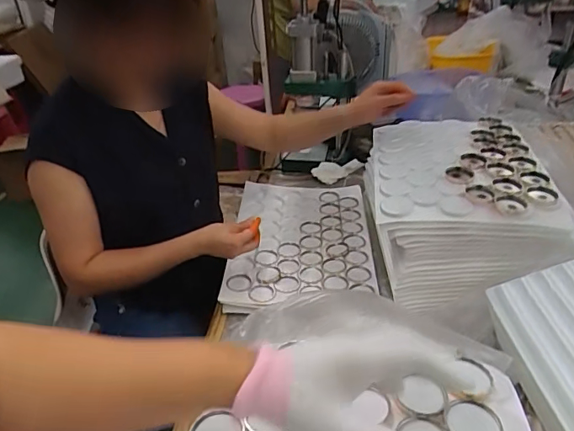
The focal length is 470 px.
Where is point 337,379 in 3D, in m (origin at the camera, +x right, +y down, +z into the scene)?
(0.034, 0.110, 0.320)

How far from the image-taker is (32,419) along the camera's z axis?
1.028ft

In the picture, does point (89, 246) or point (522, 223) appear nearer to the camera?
point (522, 223)

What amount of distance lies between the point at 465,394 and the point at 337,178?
978 mm

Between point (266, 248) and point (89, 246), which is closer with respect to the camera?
point (89, 246)

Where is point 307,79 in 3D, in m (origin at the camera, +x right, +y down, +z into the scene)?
(0.056, -0.368, 1.285)

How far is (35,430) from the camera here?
1.030 ft

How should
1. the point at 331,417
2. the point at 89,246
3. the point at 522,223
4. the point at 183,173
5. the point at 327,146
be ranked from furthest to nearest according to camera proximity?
the point at 327,146 → the point at 183,173 → the point at 89,246 → the point at 522,223 → the point at 331,417

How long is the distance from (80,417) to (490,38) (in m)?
2.061

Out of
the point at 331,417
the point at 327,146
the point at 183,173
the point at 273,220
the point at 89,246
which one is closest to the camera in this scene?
the point at 331,417

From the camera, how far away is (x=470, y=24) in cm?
193.8

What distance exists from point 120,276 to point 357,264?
0.480m

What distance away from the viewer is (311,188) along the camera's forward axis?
4.377 feet

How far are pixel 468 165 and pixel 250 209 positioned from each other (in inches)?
22.09

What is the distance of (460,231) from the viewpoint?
757 millimetres

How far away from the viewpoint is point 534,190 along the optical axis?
2.562 feet

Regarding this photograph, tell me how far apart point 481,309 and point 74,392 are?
24.99 inches

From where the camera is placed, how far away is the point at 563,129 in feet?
4.404

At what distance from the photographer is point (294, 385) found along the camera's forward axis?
315mm

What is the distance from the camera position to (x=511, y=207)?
755 millimetres

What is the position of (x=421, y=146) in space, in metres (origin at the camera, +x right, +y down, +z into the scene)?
(0.277, -0.142, 0.979)

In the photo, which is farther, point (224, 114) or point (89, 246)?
point (224, 114)

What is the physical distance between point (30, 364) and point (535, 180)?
783 mm
